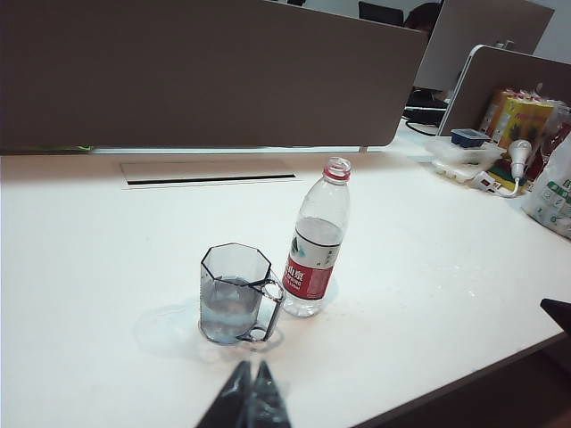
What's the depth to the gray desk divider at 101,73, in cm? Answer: 76.9 centimetres from the camera.
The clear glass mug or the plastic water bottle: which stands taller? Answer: It's the plastic water bottle.
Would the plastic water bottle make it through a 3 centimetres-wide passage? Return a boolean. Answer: false
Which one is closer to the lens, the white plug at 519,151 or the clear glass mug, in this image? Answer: The closer one is the clear glass mug.
